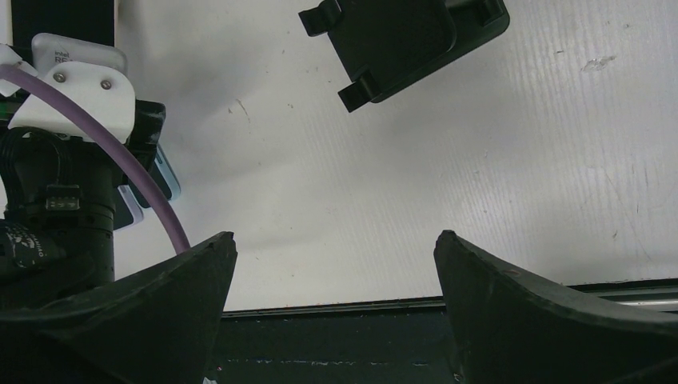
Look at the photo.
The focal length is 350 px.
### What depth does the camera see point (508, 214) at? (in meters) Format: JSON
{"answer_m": 0.279}

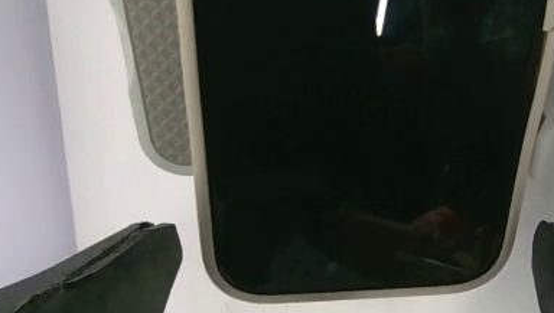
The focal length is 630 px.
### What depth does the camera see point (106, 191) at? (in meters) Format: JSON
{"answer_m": 0.486}

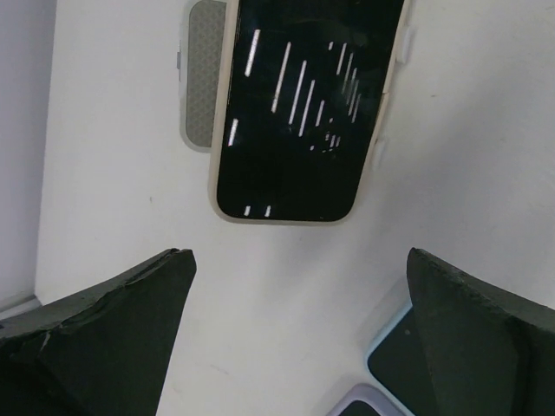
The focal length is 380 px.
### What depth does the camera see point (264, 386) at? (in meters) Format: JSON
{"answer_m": 0.301}

